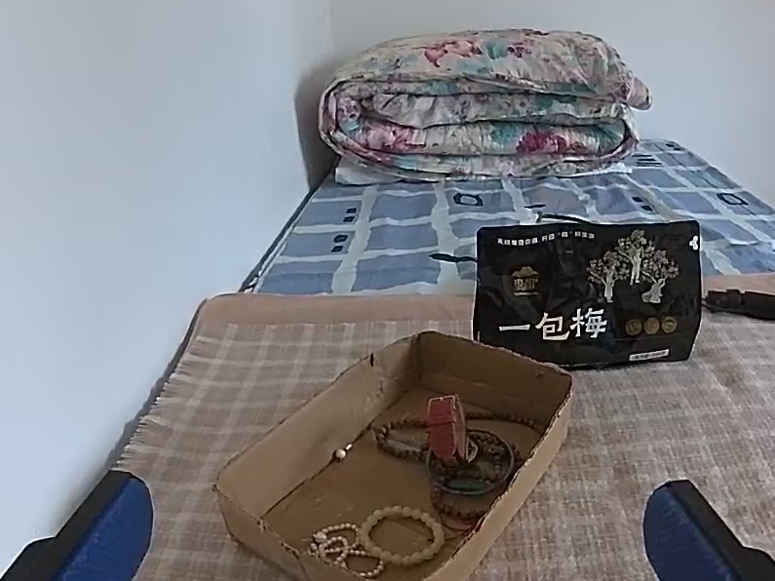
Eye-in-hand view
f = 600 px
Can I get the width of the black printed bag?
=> 14.5 cm or so.
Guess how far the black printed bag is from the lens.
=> Somewhere near 57.5 cm.
